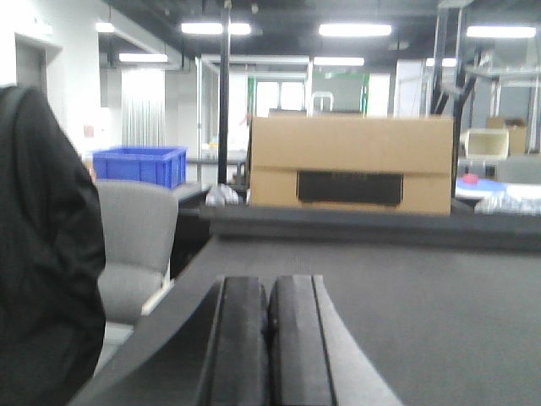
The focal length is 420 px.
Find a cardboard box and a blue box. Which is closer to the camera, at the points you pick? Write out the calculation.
Cardboard box: at (393, 161), depth ≈ 92.8 cm
Blue box: at (158, 165), depth ≈ 149.8 cm
Comparison: 92.8 < 149.8
Closer: cardboard box
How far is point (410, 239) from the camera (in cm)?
92.2
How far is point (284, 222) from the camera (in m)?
0.933
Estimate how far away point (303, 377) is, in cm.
7.1
